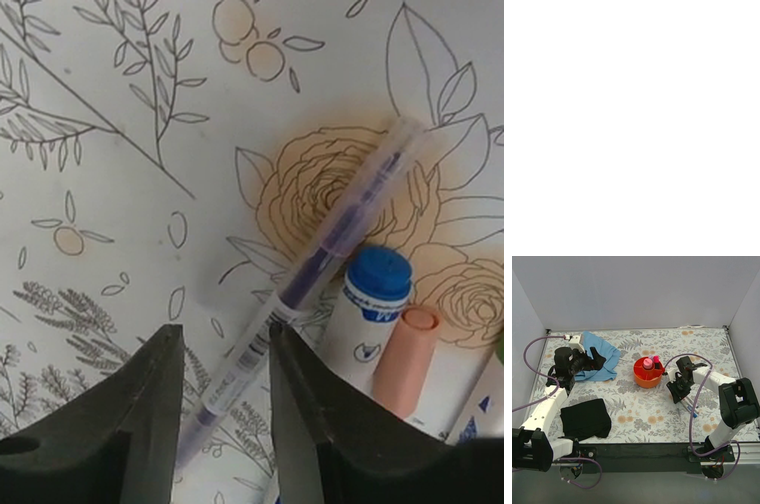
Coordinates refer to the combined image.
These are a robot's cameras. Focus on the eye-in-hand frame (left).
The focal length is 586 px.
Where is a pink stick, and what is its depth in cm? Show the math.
Position in the image: (405, 360)
Opposite edges: (383, 352), (428, 367)
Size in pixels = sqrt((428 - 383)^2 + (367 - 352)^2) = 47 px
True size: about 1.2 cm
Distance from the camera = focal length * true size / size in pixels = 586 * 1.2 / 47 = 15.0 cm
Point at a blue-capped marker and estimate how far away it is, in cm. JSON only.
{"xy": [372, 289], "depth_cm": 13.3}
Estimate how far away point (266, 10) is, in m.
0.12
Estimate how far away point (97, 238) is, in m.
0.16
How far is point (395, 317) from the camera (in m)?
0.14
